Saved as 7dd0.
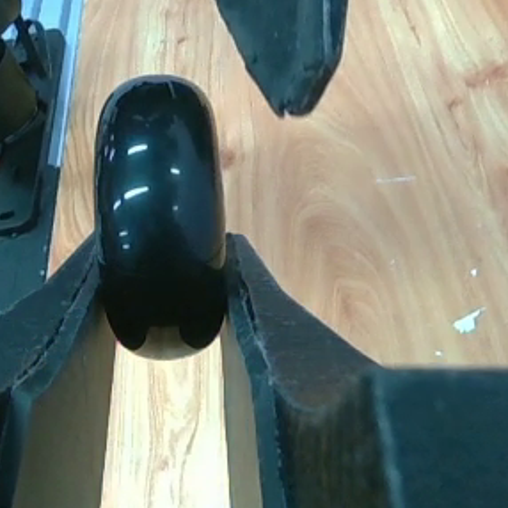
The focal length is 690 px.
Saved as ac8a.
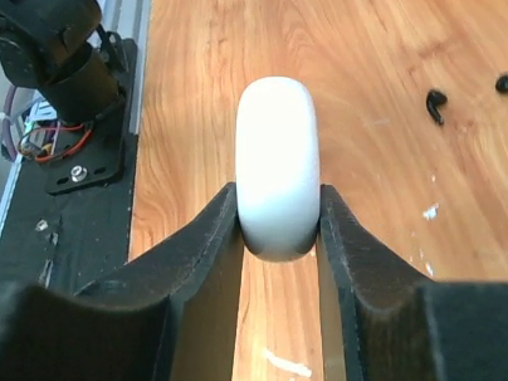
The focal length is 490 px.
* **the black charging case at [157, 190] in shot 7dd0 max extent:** 1.6 inches
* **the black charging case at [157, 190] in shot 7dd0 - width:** 0.8 inches
